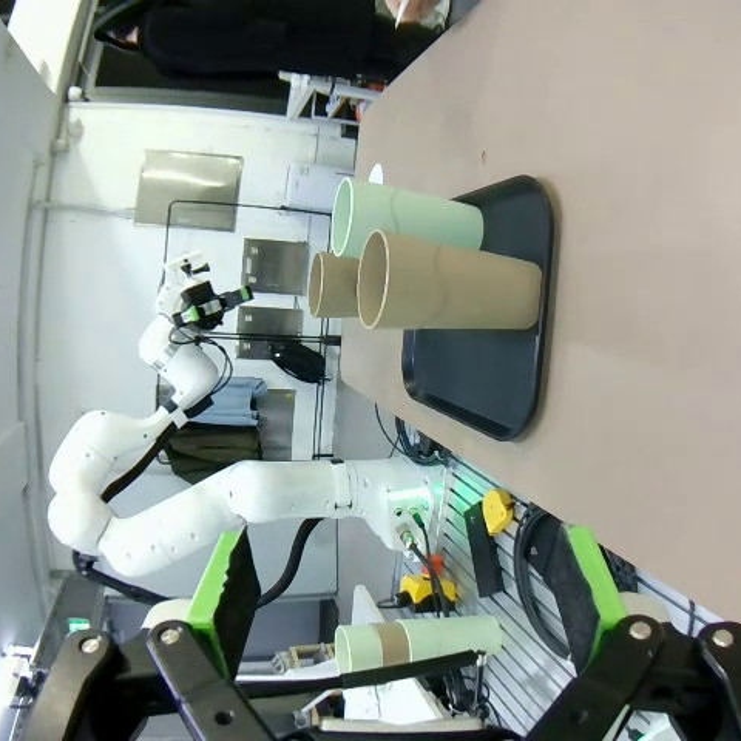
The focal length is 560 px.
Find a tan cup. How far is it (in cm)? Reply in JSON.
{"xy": [416, 284], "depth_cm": 44.0}
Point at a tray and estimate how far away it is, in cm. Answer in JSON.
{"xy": [477, 377], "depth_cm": 61.3}
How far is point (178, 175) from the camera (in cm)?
376.5
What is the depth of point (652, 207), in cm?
36.7
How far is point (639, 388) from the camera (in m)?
0.382
